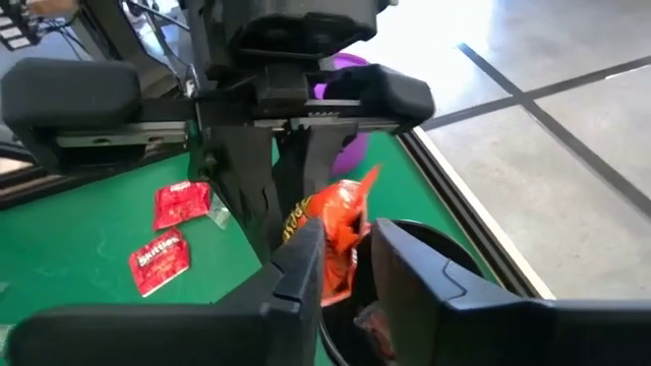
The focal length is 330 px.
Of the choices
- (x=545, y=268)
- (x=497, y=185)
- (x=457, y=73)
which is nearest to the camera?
(x=545, y=268)

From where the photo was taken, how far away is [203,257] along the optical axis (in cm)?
45.0

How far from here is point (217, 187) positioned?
172 mm

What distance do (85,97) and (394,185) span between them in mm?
420

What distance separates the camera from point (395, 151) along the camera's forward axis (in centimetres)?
53.0

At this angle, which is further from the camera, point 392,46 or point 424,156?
point 392,46

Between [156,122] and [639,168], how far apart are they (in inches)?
75.08

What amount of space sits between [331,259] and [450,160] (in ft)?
5.09

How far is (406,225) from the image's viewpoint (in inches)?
12.46

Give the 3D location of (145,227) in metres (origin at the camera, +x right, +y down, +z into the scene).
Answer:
(-0.266, 0.070, 0.493)

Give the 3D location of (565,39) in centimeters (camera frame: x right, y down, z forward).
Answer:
(152.2, -89.4, 207.0)

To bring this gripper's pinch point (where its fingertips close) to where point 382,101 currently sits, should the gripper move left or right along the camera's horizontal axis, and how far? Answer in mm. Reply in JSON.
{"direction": "right", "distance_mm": 20}

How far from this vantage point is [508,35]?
7.165 feet

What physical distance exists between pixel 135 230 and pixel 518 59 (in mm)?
2248

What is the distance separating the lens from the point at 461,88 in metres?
1.89

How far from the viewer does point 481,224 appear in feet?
1.38

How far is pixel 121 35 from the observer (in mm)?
427

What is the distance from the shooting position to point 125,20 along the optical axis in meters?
0.42

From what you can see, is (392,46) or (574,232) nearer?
(574,232)

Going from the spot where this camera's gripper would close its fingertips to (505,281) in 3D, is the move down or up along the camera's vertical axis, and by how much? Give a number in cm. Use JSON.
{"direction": "down", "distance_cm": 9.7}

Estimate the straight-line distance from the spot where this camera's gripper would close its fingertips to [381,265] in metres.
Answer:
0.02

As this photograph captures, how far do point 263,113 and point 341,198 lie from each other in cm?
6.7

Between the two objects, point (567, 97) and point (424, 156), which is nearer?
point (424, 156)

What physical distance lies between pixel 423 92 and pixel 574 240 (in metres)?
1.41

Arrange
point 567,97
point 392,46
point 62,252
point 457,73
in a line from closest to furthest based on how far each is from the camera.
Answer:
point 62,252 → point 567,97 → point 457,73 → point 392,46

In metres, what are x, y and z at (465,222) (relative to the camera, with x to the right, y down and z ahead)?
(0.183, 0.054, 0.428)

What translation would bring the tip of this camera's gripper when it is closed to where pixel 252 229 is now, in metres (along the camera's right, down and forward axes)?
(-0.044, 0.005, 0.048)
